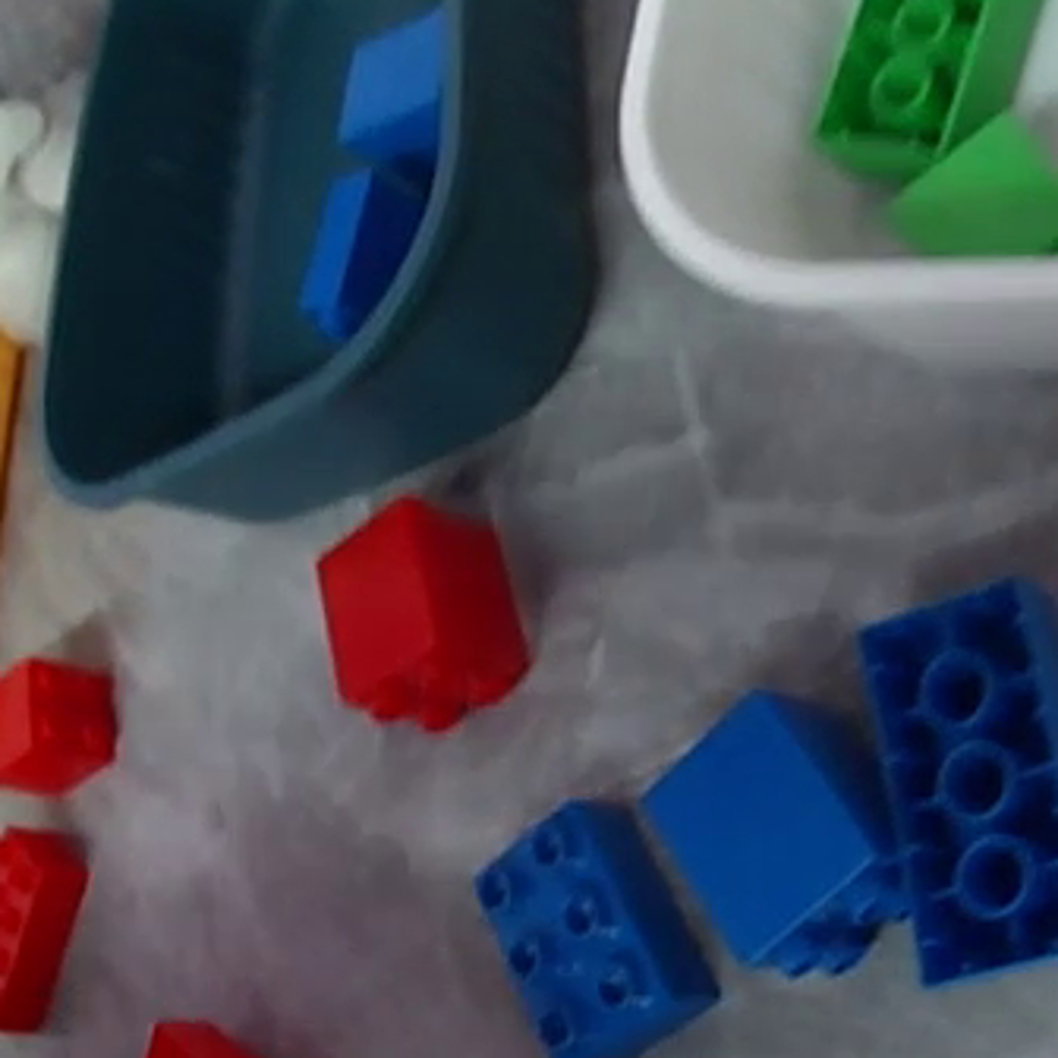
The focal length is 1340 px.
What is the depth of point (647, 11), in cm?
23.6
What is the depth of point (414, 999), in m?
0.303
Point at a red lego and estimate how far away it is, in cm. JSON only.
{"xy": [420, 606], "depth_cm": 28.6}
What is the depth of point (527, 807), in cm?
29.6
